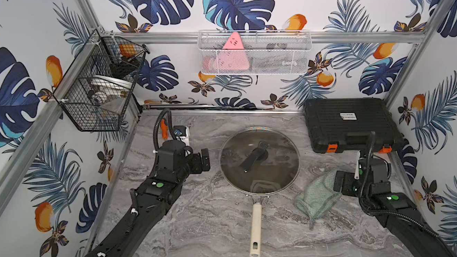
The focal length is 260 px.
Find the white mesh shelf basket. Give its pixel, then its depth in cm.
(264, 52), 103.2 cm
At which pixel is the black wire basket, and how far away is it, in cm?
(102, 77), 80.5 cm
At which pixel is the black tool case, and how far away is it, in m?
(356, 124), 1.114 m
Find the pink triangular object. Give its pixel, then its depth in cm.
(233, 52), 94.2 cm
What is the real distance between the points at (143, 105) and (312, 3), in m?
0.935
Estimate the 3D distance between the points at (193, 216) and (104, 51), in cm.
68.9
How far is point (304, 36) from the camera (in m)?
0.944
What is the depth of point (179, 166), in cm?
64.3
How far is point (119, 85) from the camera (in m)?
0.815
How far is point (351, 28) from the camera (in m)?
0.941
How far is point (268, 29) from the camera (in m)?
0.942
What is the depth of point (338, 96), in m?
1.213
